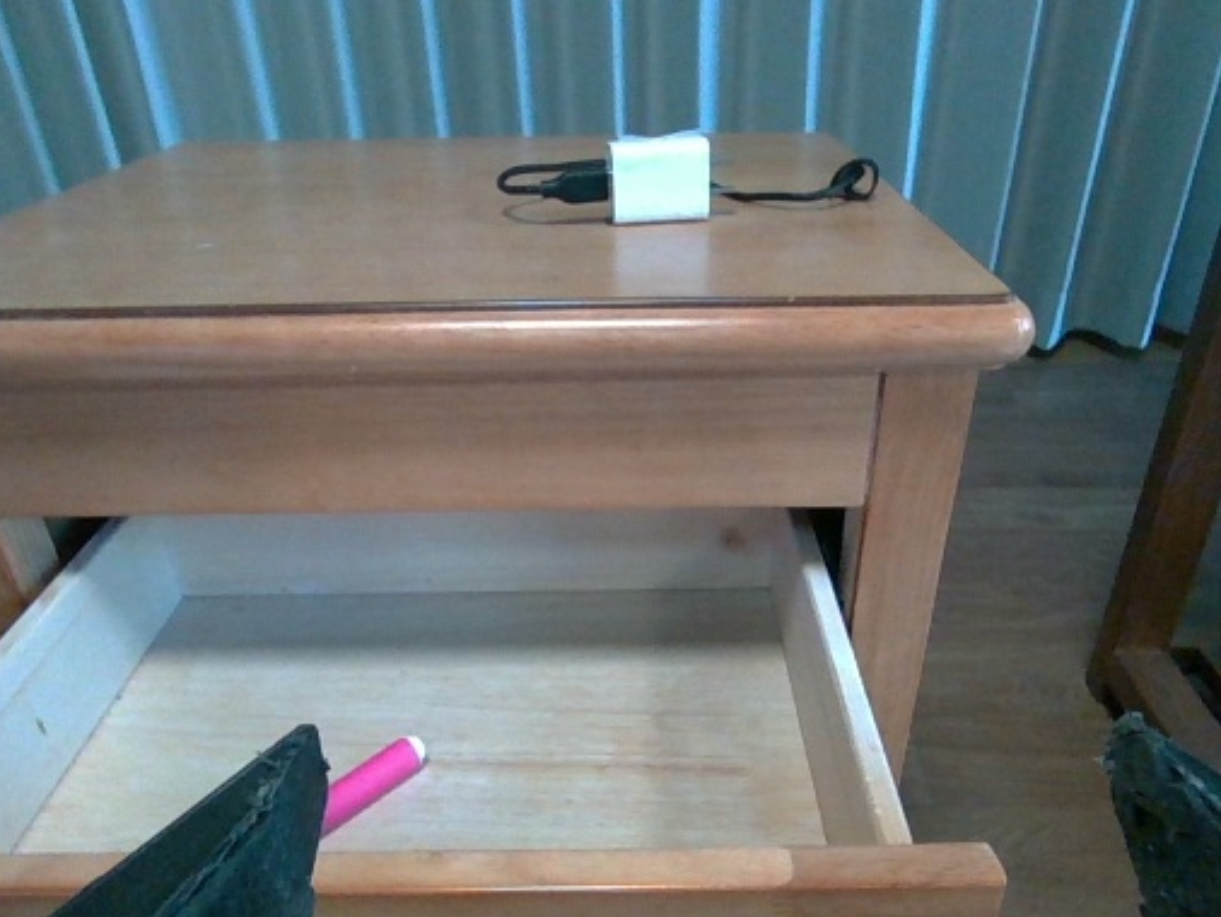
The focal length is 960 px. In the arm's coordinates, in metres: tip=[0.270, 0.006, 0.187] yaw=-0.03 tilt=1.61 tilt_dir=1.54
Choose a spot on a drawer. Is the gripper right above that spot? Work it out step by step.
Drawer: at (575, 869)
Spot straight below the gripper: below the image
Error right in the image: about -0.025 m
Error up in the image: about 0.101 m
Image right, in the arm's axes = (cos(yaw), sin(yaw)) = (cos(-0.03), sin(-0.03)) = (1.000, -0.030)
Image up, in the arm's axes = (-sin(yaw), cos(yaw)) = (0.030, 1.000)
Move = error right * image right + error up * image up = -0.025 * (1.000, -0.030) + 0.101 * (0.030, 1.000) = (-0.022, 0.102) m
Goal = tip + move = (0.270, 0.006) + (-0.022, 0.102) = (0.248, 0.108) m
Distance to move = sqrt((-0.022)^2 + 0.102^2) = 0.104 m
Lined up (within 0.02 m)? 0.104 >= 0.02, so no
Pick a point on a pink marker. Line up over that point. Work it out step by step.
Pink marker: at (372, 783)
Spot straight below the gripper: below the image
Error right in the image: about -0.127 m
Error up in the image: about 0.247 m
Image right, in the arm's axes = (cos(yaw), sin(yaw)) = (cos(-0.03), sin(-0.03)) = (1.000, -0.030)
Image up, in the arm's axes = (-sin(yaw), cos(yaw)) = (0.030, 1.000)
Move = error right * image right + error up * image up = -0.127 * (1.000, -0.030) + 0.247 * (0.030, 1.000) = (-0.120, 0.251) m
Goal = tip + move = (0.270, 0.006) + (-0.120, 0.251) = (0.150, 0.257) m
Distance to move = sqrt((-0.120)^2 + 0.251^2) = 0.278 m
Lined up already (within 0.02 m)? 0.278 >= 0.02, so no
